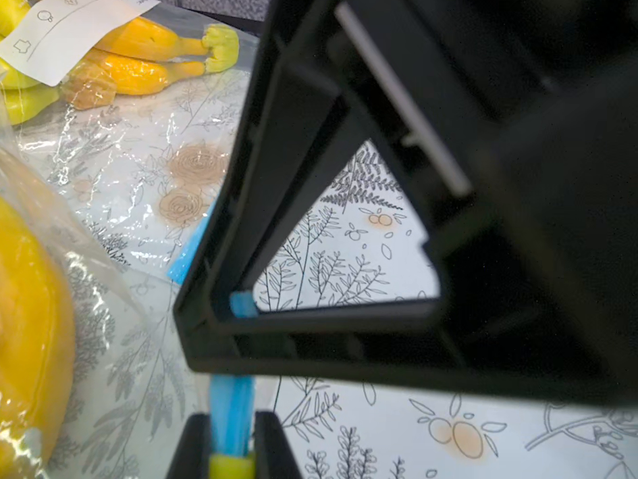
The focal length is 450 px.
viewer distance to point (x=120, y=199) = 263 mm
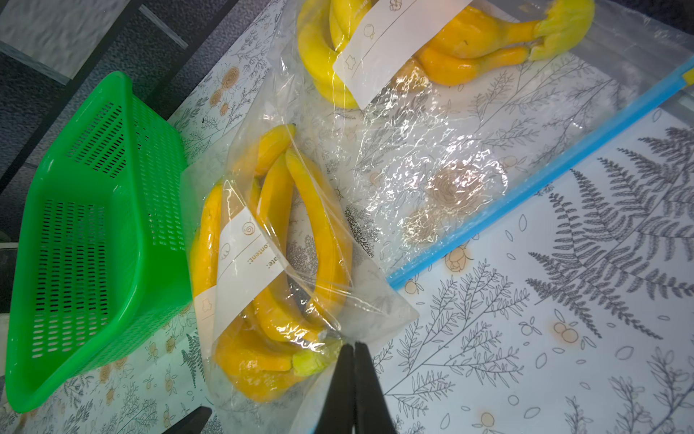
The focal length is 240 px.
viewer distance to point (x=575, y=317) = 165 mm
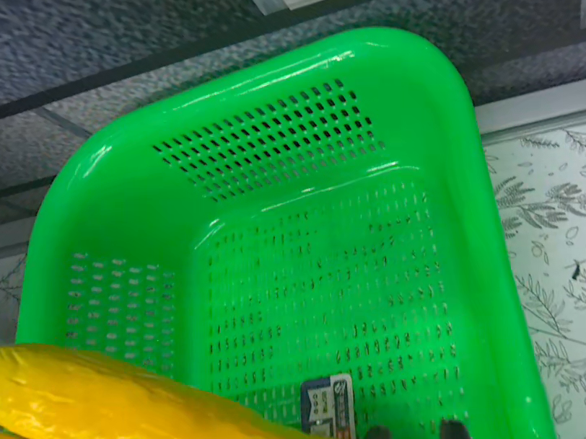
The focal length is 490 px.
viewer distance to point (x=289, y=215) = 356 mm
